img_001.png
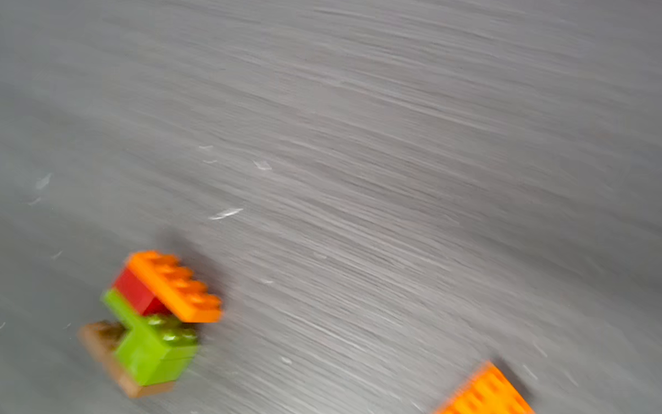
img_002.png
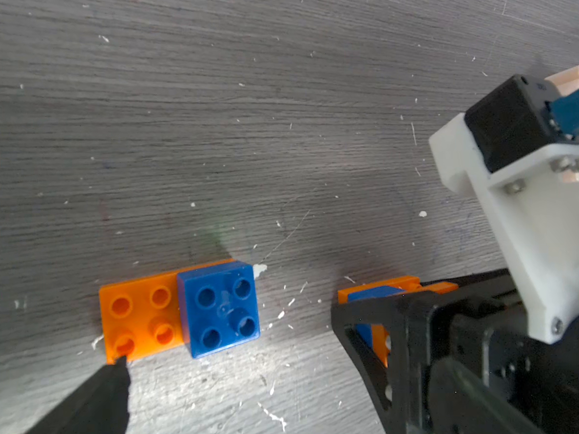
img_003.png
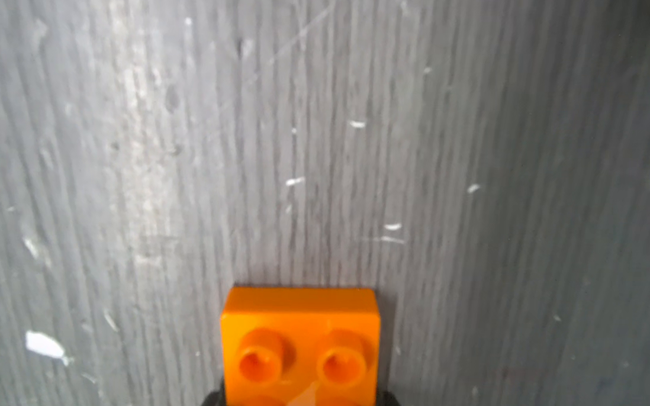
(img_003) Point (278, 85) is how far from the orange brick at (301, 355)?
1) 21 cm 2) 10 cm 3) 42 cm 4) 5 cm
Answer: 4) 5 cm
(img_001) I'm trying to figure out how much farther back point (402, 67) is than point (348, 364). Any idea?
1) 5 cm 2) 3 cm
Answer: 1) 5 cm
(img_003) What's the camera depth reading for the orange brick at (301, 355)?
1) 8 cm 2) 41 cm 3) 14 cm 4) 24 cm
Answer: 1) 8 cm
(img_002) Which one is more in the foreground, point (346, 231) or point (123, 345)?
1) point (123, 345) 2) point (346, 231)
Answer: 1) point (123, 345)
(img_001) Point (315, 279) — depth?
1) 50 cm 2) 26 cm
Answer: 2) 26 cm
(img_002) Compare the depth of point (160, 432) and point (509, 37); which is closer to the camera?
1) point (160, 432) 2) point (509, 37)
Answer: 1) point (160, 432)
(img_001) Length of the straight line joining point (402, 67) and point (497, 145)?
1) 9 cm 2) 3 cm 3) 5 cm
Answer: 1) 9 cm
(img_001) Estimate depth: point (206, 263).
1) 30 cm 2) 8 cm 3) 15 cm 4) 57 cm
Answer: 1) 30 cm
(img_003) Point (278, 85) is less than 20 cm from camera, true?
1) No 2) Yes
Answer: 2) Yes
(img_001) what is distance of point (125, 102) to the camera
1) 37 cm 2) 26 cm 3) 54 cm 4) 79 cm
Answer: 1) 37 cm
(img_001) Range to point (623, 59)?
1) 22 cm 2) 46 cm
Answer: 1) 22 cm
